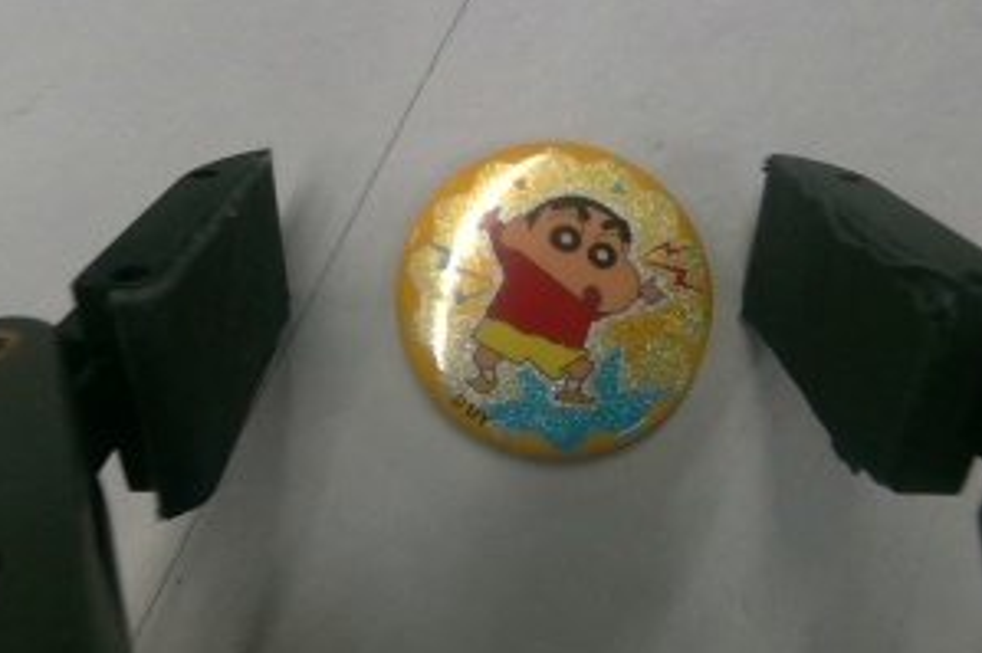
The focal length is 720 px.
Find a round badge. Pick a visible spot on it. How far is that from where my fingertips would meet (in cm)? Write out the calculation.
Where the fingertips would meet: at (501, 238), depth: about 10.8 cm
Round badge: at (553, 277), depth: about 9.9 cm
Forward = object depth - fingertip depth = 9.9 - 10.8 = -0.9 cm
Right of the fingertips: about 0.7 cm
Down from the fingertips: about 0.6 cm
Straight-line distance = sqrt(forward^2 + right^2 + down^2) = sqrt((-0.9)^2 + 0.7^2 + 0.6^2) = 1.3 cm
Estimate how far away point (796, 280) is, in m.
0.084
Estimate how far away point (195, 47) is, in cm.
11.1
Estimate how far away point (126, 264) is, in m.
0.068
